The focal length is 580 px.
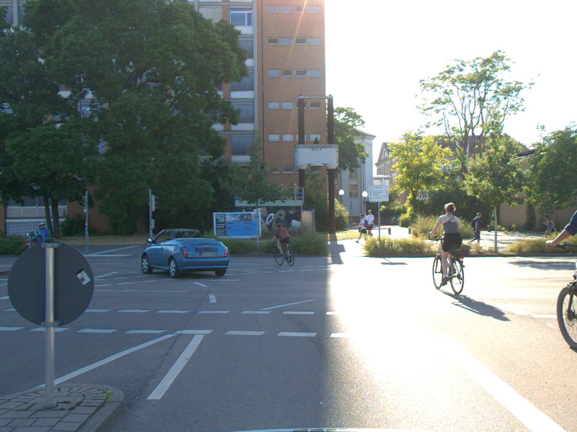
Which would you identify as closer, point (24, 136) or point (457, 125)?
point (24, 136)

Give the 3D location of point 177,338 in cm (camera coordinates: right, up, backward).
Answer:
(-139, -146, -732)

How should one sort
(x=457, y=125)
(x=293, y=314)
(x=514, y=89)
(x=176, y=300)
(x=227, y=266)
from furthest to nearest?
(x=457, y=125), (x=514, y=89), (x=227, y=266), (x=176, y=300), (x=293, y=314)

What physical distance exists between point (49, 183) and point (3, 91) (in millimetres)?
6605

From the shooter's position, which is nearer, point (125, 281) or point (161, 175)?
point (125, 281)

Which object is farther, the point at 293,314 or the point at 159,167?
the point at 159,167

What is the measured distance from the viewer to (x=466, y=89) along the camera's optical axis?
182 ft

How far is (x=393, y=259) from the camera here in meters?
25.6

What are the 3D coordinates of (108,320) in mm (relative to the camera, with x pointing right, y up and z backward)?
(-2706, -1511, -8888)

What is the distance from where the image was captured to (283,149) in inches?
2701

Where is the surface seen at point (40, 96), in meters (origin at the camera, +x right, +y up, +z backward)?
(-16.78, 7.70, -39.93)

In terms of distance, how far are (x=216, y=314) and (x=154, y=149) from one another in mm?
34647

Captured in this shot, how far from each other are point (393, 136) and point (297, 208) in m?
29.7

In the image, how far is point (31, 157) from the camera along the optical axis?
3751 centimetres

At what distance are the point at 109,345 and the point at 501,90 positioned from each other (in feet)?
196

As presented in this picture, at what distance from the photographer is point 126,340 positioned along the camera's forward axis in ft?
23.8

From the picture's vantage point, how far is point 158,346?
693 cm

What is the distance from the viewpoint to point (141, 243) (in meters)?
39.9

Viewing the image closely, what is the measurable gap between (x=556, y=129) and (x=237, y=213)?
21.3m

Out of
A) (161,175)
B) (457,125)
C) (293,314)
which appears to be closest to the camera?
(293,314)

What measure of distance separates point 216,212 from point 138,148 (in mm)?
9051

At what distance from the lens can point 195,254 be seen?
641 inches

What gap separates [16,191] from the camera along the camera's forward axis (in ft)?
140
